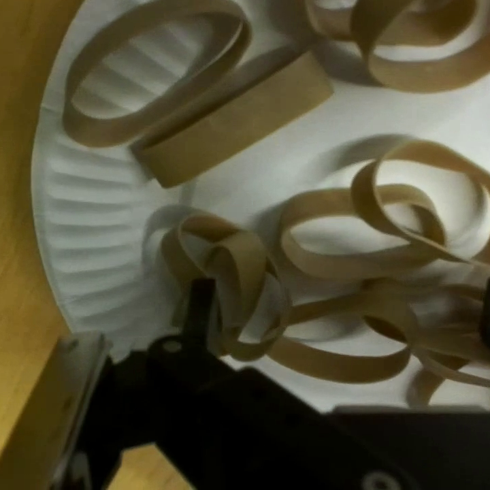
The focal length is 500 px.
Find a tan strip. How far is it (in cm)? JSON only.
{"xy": [229, 126], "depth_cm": 14.3}
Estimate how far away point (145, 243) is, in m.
0.173
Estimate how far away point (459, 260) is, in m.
0.161
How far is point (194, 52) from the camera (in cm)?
14.0
